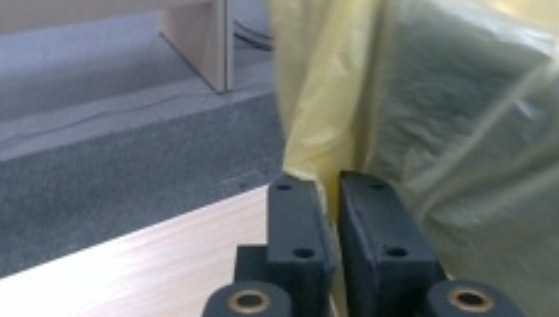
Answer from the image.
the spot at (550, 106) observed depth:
97 millimetres.
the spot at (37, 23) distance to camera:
1414 millimetres.
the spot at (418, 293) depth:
76 millimetres.
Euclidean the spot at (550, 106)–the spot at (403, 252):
43 millimetres.
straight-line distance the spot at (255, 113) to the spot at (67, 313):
1410 millimetres.
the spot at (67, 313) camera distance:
352 millimetres.
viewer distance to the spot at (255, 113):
1739 millimetres.
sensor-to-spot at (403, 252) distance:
79 millimetres.
